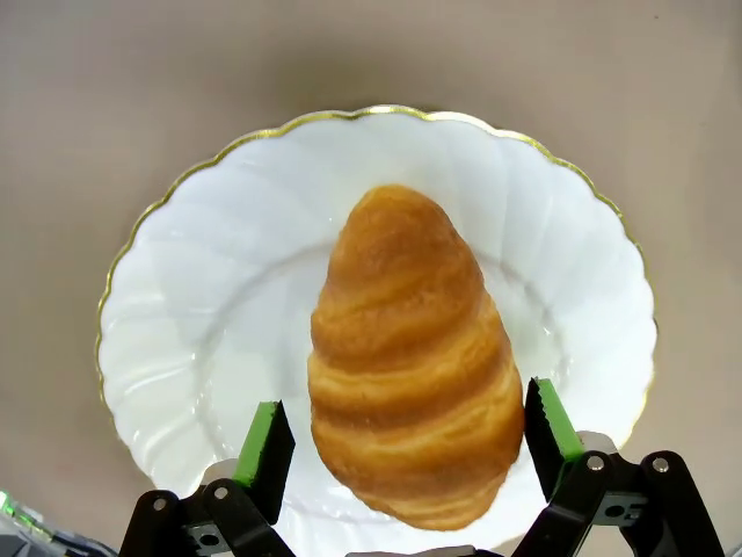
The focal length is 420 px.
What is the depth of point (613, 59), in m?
0.109
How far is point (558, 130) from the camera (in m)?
0.120
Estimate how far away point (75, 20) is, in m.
0.094
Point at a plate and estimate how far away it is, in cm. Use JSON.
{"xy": [217, 275], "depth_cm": 12.5}
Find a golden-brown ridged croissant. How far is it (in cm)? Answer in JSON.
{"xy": [415, 393], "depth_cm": 10.5}
